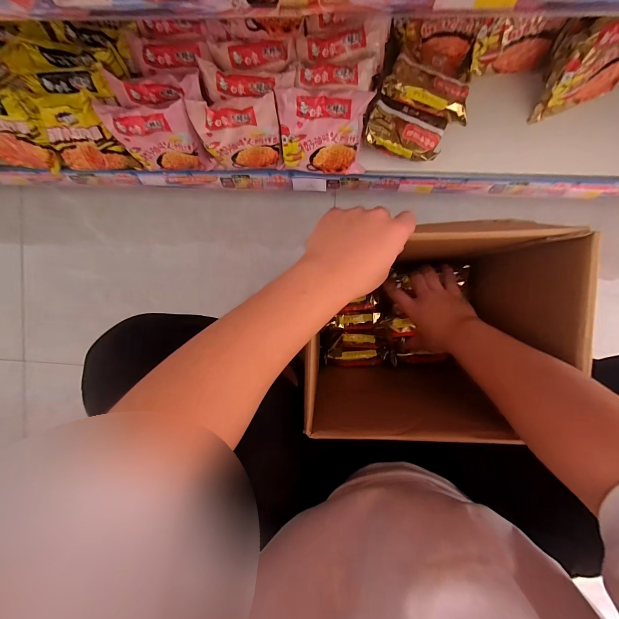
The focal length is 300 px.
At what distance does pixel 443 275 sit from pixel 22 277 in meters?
0.99

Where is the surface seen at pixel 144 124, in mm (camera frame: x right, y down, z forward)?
(-267, -299, 489)

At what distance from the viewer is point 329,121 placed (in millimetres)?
515

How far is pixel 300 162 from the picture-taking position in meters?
0.56

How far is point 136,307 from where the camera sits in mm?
781

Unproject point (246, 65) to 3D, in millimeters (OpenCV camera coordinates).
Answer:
(-101, -395, 490)

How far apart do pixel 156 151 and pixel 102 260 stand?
372 millimetres

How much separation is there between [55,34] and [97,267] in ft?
1.49

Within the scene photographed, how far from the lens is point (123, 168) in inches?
23.63

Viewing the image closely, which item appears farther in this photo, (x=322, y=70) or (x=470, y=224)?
(x=322, y=70)

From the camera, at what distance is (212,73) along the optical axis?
483 millimetres

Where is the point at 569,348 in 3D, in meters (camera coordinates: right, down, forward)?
(0.292, 0.043, 0.341)

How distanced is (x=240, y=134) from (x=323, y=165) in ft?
0.50

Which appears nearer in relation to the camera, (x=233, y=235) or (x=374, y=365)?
(x=374, y=365)

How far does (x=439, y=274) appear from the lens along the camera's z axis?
1.718 feet

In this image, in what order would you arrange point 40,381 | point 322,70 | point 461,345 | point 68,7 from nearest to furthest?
point 68,7, point 461,345, point 322,70, point 40,381

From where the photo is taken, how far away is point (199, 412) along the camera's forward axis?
0.839 ft

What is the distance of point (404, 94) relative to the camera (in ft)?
1.65

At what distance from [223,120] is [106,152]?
0.24 metres

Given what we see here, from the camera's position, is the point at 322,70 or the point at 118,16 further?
the point at 322,70

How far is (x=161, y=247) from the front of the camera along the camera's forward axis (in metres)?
0.77

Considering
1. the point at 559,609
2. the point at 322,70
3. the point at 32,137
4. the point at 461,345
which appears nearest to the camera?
the point at 559,609

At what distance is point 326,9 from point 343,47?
0.850 ft
